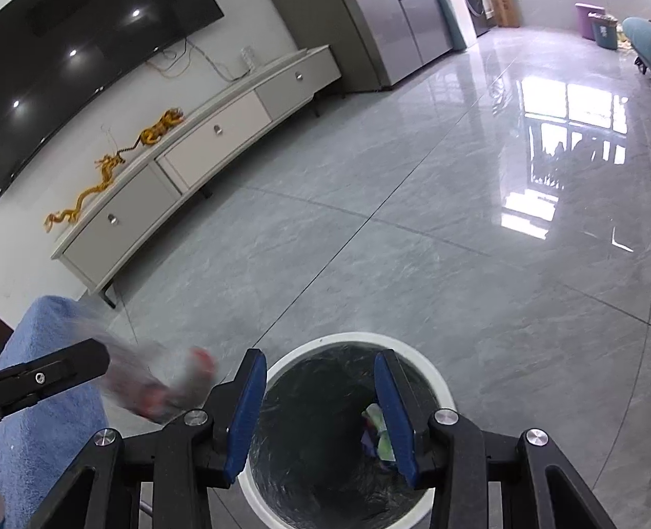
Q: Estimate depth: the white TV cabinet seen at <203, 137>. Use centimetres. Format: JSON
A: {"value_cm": 132.6}
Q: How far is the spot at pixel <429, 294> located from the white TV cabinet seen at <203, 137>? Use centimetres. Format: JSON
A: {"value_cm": 123.5}
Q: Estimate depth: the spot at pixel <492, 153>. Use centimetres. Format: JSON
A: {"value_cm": 91.2}
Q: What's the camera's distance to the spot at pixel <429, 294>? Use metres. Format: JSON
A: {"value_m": 0.672}
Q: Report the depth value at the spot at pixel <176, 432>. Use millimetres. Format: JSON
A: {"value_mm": 71}
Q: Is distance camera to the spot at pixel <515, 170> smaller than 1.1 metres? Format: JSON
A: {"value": true}
